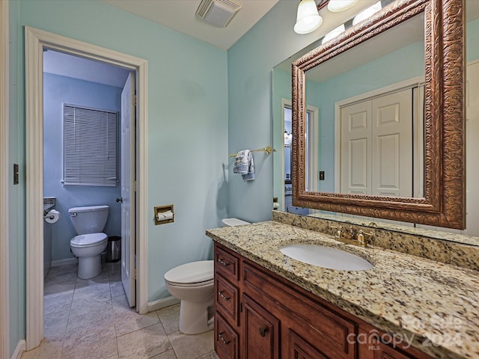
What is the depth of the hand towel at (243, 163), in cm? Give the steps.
Edges: (245, 149), (245, 180)
Actual span ~ 27.3 cm
Apparent span = 180 - 149 = 31 px
Focal length ~ 220 px
Depth = focal length * actual span / apparent span = 220 * 27.3 / 31 = 193.7 cm
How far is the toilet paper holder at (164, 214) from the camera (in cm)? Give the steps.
Edges: (164, 205), (164, 223)
Actual span ~ 16.9 cm
Apparent span = 223 - 205 = 18 px
Depth = focal length * actual span / apparent span = 220 * 16.9 / 18 = 206.6 cm
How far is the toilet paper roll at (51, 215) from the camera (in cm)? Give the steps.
Edges: (57, 210), (47, 222)
Actual span ~ 18.5 cm
Apparent span = sqrt((57 - 47)**2 + (222 - 210)**2) = 16 px
Depth = focal length * actual span / apparent span = 220 * 18.5 / 16 = 254.4 cm
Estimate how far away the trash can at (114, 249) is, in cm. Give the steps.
Edges: (113, 235), (113, 262)
Actual span ~ 37.9 cm
Apparent span = 262 - 235 = 27 px
Depth = focal length * actual span / apparent span = 220 * 37.9 / 27 = 308.8 cm
